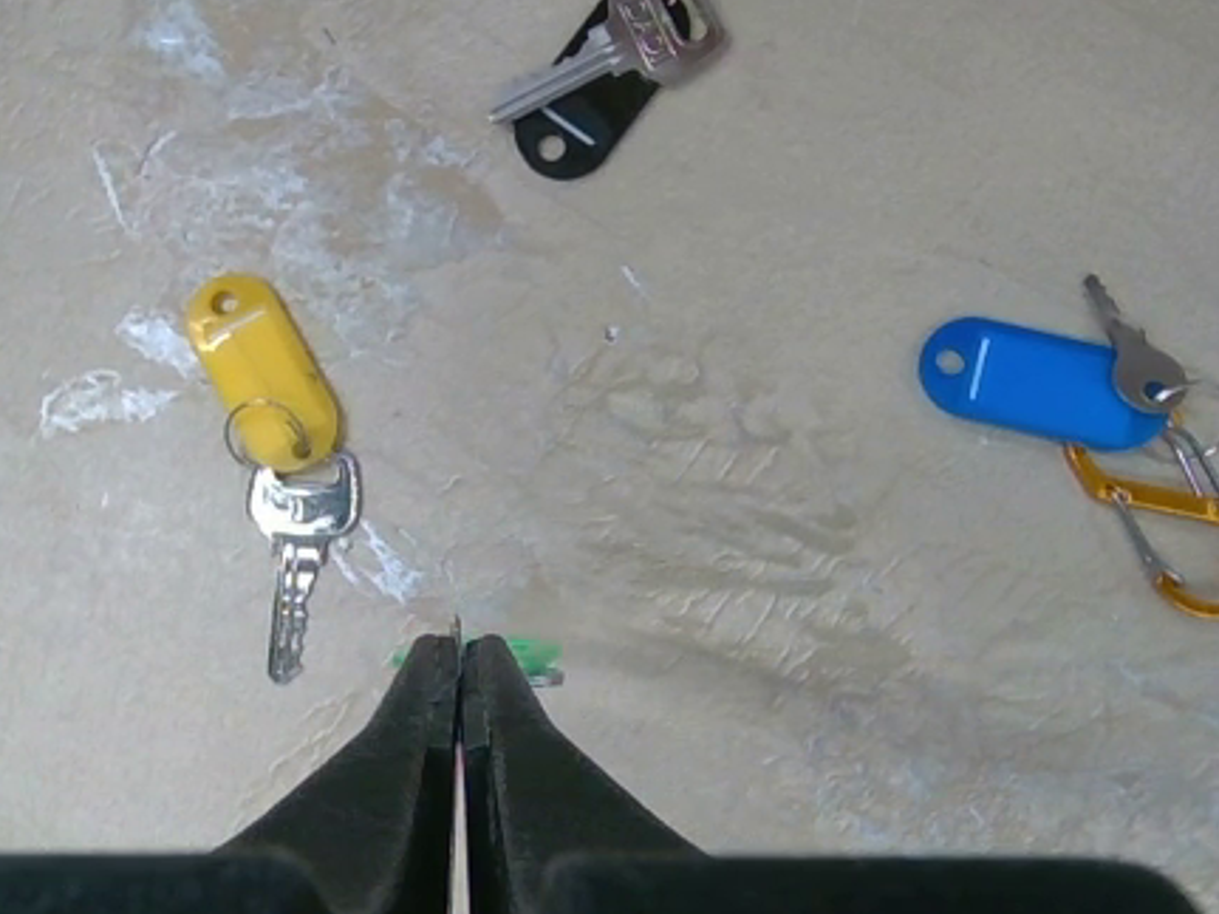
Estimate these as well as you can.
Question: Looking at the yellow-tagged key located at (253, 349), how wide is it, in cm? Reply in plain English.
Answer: Edge to edge, the yellow-tagged key located at (253, 349) spans 2.2 cm.

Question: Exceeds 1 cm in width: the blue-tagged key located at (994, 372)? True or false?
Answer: True.

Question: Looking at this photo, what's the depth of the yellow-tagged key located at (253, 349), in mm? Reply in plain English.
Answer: The range from the camera to the yellow-tagged key located at (253, 349) is 249 mm.

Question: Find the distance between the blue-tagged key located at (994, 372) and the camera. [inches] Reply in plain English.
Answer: In camera coordinates, the blue-tagged key located at (994, 372) has a depth of 9.0 in.

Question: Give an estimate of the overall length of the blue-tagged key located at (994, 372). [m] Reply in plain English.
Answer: Lengthwise, the blue-tagged key located at (994, 372) comes in at around 0.041 m.

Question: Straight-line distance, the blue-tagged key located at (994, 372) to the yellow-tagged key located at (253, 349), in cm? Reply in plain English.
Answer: The estimated distance from the yellow-tagged key located at (253, 349) to the blue-tagged key located at (994, 372) is 15.8 cm.

